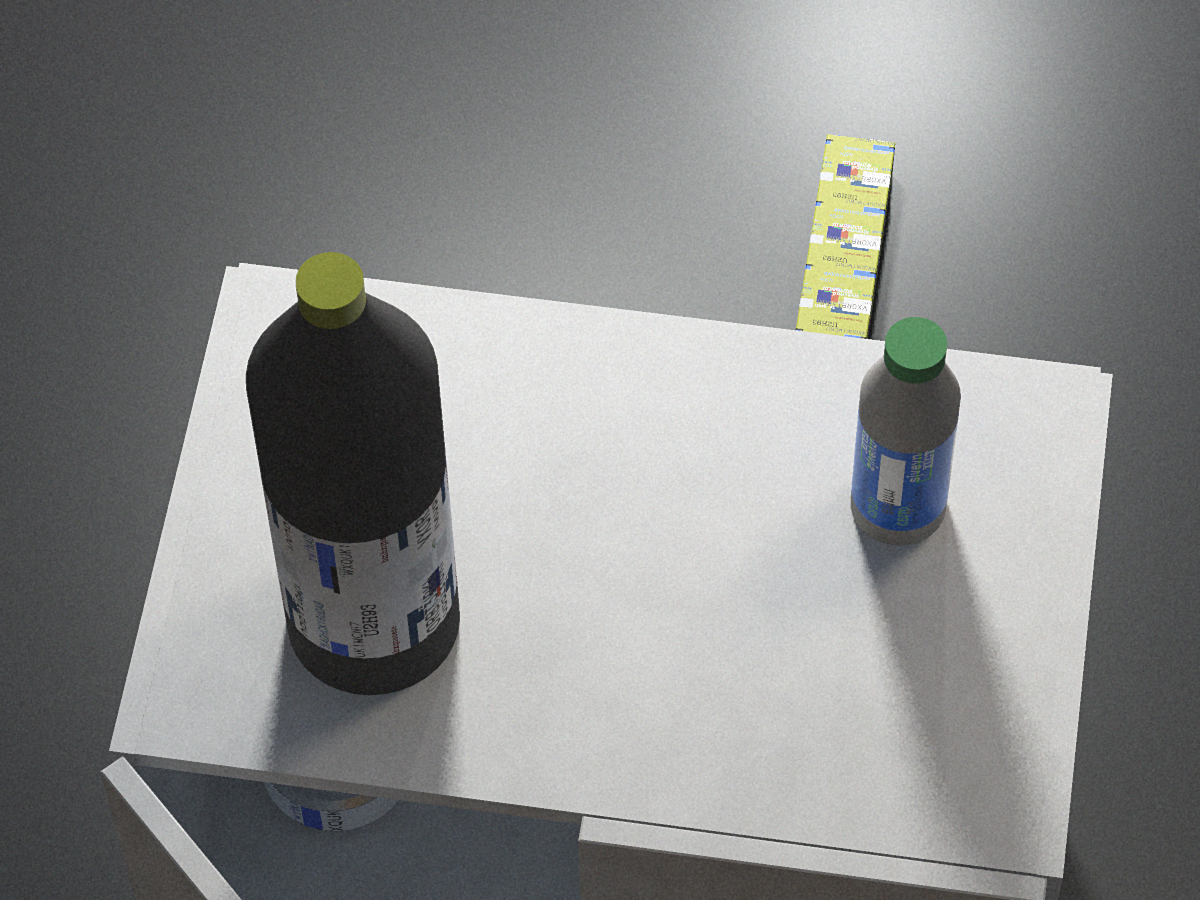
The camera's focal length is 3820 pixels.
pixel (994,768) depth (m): 1.89
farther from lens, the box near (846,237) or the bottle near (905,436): box
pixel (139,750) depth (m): 1.90
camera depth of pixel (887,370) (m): 1.85
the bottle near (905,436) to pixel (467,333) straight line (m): 0.28
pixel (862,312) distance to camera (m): 2.55
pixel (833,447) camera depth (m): 1.99
